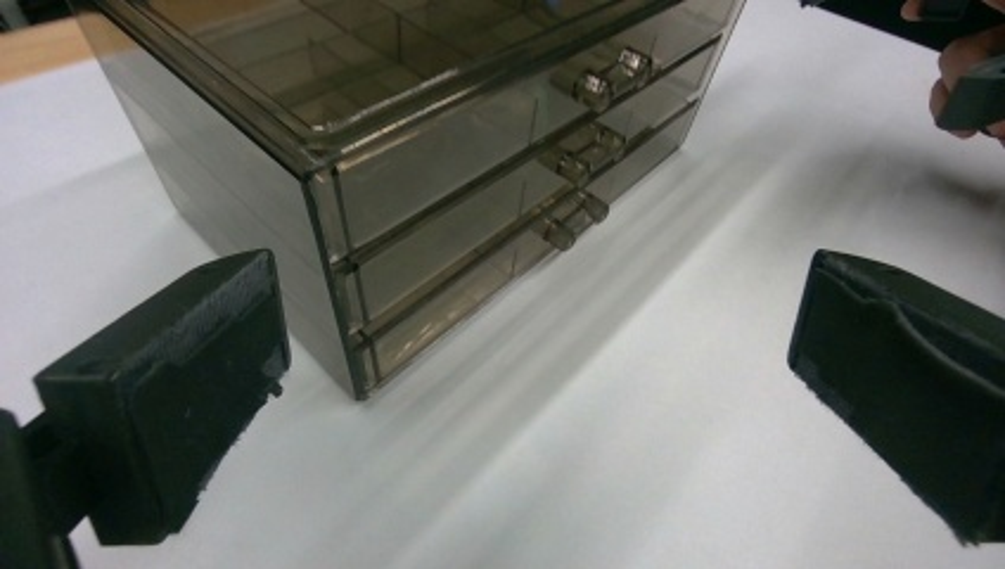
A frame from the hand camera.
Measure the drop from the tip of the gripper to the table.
9.5 cm

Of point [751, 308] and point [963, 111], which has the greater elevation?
point [963, 111]

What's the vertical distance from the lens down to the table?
17.5 cm

